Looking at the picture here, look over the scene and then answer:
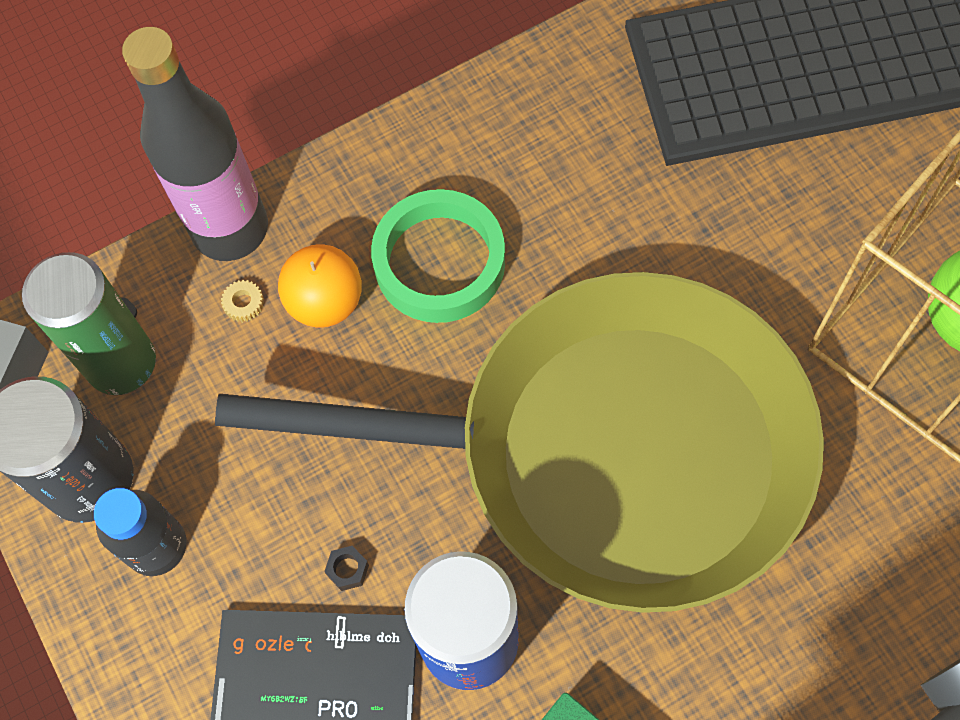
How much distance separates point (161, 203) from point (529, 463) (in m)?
1.213

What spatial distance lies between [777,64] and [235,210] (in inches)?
17.03

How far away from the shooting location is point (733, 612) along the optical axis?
0.883 metres

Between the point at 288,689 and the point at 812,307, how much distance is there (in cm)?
45.9

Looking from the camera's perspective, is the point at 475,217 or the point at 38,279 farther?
the point at 475,217

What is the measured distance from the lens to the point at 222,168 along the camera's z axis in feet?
2.901

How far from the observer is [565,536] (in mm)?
902

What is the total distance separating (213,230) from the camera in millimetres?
946

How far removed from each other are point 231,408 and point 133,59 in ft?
0.760

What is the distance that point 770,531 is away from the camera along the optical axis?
878mm

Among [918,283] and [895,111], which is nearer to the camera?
[918,283]

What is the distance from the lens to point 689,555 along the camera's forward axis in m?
0.894

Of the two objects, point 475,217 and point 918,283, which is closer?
point 918,283

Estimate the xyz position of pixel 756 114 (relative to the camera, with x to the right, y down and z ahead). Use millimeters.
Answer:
(211, -187, 1004)

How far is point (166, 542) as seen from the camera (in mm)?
869

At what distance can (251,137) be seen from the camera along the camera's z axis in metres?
2.014

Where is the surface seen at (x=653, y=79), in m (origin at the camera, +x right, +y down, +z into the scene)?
(0.135, -0.218, 1.022)
